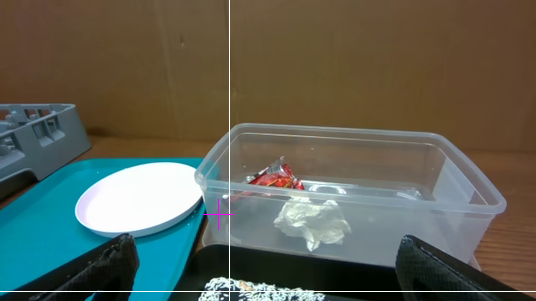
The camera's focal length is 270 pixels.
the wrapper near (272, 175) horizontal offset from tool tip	right 0.9cm
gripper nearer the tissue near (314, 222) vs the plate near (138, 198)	the tissue
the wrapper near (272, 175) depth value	41.5cm
